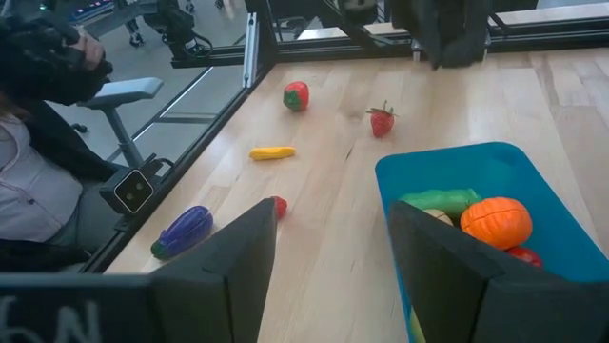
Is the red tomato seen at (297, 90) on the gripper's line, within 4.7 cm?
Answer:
yes
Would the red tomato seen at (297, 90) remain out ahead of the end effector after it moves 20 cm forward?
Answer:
yes
